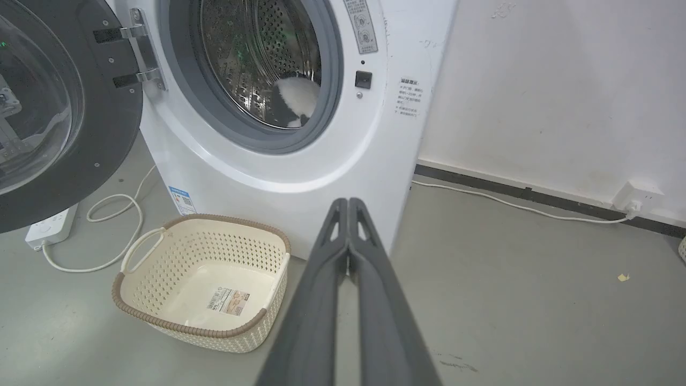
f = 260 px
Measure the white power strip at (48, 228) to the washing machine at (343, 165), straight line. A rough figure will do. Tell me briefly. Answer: They're about 906 mm apart.
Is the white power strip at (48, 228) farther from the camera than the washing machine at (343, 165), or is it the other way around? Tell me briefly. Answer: Looks like the white power strip.
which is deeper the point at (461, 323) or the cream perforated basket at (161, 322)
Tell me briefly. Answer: The point at (461, 323) is more distant.
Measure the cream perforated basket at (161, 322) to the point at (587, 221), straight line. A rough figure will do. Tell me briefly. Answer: The distance is about 1224 mm.
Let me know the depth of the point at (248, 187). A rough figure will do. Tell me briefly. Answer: The point at (248, 187) sits about 570 mm away.
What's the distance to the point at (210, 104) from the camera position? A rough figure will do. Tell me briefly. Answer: It's 524 mm away.
